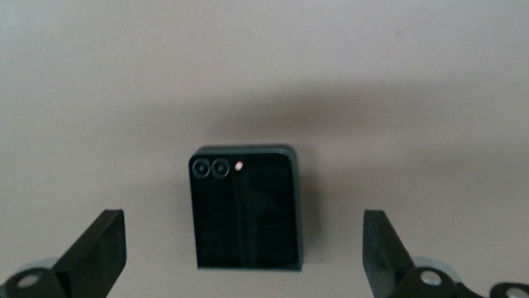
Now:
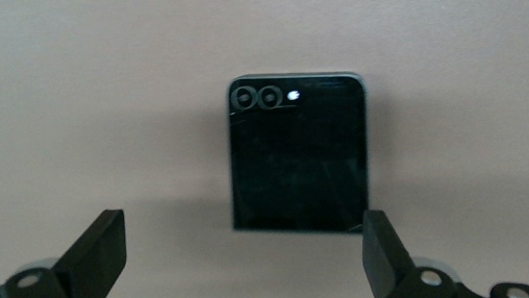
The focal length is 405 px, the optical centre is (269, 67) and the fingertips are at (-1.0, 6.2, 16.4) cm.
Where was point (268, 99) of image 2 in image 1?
[219, 170]
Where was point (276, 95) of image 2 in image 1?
[225, 166]
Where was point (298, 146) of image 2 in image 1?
[243, 205]
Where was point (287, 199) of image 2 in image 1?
[237, 245]
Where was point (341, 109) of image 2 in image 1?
[275, 178]
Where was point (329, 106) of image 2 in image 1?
[266, 175]
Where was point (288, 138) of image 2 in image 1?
[236, 198]
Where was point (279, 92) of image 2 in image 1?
[227, 164]
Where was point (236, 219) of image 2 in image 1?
[199, 260]
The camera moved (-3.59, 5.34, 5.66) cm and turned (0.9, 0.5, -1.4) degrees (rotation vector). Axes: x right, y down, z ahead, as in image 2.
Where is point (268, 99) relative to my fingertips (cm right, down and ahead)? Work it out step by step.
In image 1: (219, 170)
Lens distortion: small
Without the rotation = (219, 170) rotated by (-0.9, -0.5, 1.4) degrees = (213, 176)
Shift in y = 176 - 99 = 77 px
Pixels from centre = 176 - 67 = 109 px
Depth = (focal length * move down - pixels from centre * move ahead) / shift = (405 * 5.34 - 109 * 5.66) / 77 = (2162.7 - 616.94) / 77 = 1545.76 / 77 = 20.1 cm
Right of the camera = (x - centre x) * depth / focal length = (268 - 269) * 20.1 / 405 = 0.0 cm
Down from the camera = (y - centre y) * depth / focal length = (99 - 67) * 20.1 / 405 = 1.6 cm
Offset = (right, down, depth) - fingertips = (0.0, 1.6, 20.1) - (-1.0, 6.2, 16.4) = (1.0, -4.6, 3.7) cm
Between the fingers? no
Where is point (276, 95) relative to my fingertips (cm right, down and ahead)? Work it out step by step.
In image 1: (225, 166)
Lens distortion: small
Without the rotation = (225, 166) rotated by (-0.9, -0.5, 1.4) degrees = (219, 172)
Shift in y = 172 - 95 = 77 px
Pixels from centre = 172 - 67 = 105 px
Depth = (focal length * move down - pixels from centre * move ahead) / shift = (405 * 5.34 - 105 * 5.66) / 77 = (2162.7 - 594.3) / 77 = 1568.4 / 77 = 20.4 cm
Right of the camera = (x - centre x) * depth / focal length = (276 - 269) * 20.4 / 405 = 0.4 cm
Down from the camera = (y - centre y) * depth / focal length = (95 - 67) * 20.4 / 405 = 1.4 cm
Offset = (right, down, depth) - fingertips = (0.4, 1.4, 20.4) - (-1.0, 6.2, 16.4) = (1.4, -4.8, 4.0) cm
Between the fingers? no
